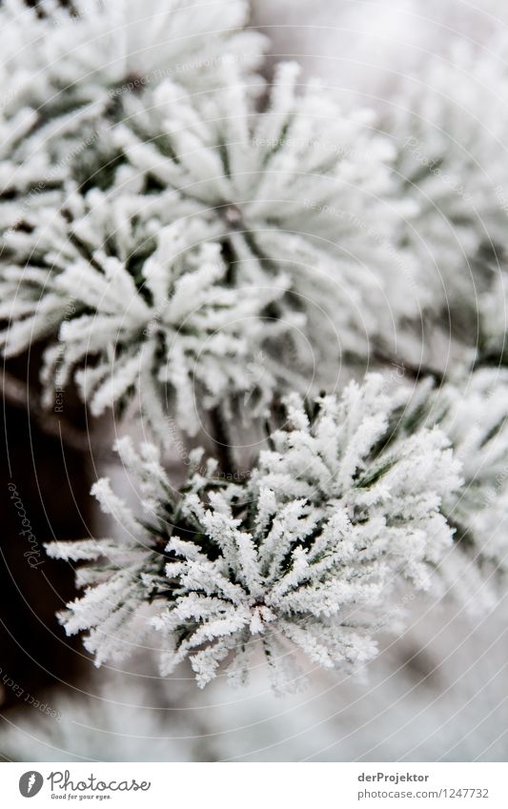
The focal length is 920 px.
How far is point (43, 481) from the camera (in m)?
0.318
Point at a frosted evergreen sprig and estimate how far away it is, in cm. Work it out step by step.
Pixel: (272, 546)
Opposite edges: (66, 626), (457, 475)
Span in pixels = sqrt((457 - 66)^2 + (626 - 475)^2) = 419 px
True span ≈ 13.0 cm
Distance = focal length * true span / span in pixels = 920 * 13.0 / 419 = 28.5 cm
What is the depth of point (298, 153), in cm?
28.0
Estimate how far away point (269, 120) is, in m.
0.285
